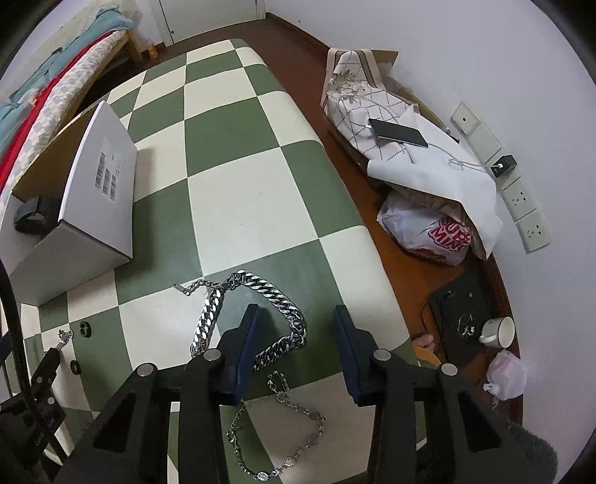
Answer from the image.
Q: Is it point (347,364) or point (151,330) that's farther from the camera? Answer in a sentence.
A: I think point (151,330).
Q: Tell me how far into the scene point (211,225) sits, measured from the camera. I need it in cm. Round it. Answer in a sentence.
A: It's roughly 14 centimetres from the lens.
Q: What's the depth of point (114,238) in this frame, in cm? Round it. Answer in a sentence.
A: It's about 12 centimetres away.
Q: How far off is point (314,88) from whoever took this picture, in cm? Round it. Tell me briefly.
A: Depth: 84 centimetres.
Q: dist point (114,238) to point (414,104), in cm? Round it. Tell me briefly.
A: Around 75 centimetres, point to point.
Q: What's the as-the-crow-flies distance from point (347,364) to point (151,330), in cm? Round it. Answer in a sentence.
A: They're about 12 centimetres apart.
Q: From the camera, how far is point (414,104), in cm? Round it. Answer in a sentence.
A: It's 51 centimetres away.
